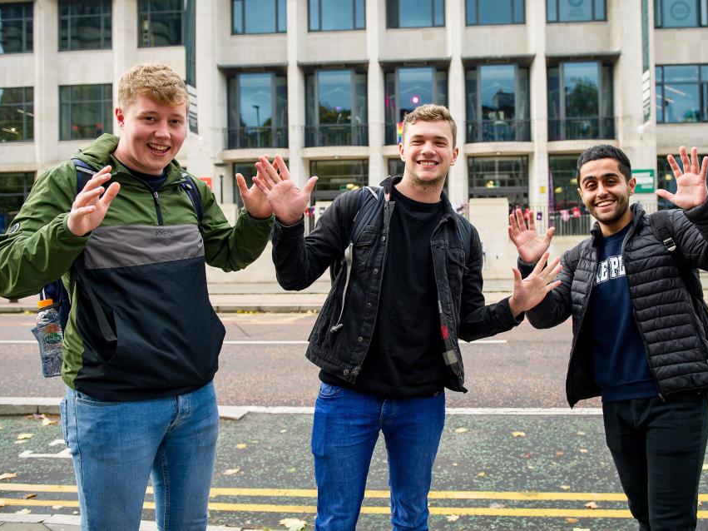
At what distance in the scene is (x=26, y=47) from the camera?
3080cm

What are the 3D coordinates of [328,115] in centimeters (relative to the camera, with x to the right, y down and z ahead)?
(-119, -698, 2906)

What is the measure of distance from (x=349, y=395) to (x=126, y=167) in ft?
4.19

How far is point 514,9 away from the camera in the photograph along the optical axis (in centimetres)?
2799

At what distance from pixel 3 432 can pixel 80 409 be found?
4.17 m

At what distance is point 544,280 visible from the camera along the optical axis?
2.92 m

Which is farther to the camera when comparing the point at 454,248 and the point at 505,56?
the point at 505,56

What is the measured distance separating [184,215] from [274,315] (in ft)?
38.7

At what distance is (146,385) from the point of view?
2.22m

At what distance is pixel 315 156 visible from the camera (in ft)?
93.2

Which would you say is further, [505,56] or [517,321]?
[505,56]

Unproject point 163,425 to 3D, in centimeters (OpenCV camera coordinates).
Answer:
(-69, 58, 229)

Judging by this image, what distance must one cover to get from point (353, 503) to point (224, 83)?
28.9 m

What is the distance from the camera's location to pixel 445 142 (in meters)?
2.75

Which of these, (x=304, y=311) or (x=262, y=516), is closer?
(x=262, y=516)

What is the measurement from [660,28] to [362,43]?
13430 millimetres

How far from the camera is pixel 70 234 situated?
1.97 meters

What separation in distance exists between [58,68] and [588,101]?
25.0 metres

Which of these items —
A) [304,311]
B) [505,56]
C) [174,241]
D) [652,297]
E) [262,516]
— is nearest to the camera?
[174,241]

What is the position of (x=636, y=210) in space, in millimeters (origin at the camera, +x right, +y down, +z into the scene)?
(1387, -271, 3027)

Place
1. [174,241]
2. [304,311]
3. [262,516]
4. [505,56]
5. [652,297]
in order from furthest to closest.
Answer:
[505,56] → [304,311] → [262,516] → [652,297] → [174,241]

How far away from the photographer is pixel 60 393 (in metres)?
6.93

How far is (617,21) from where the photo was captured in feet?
87.5
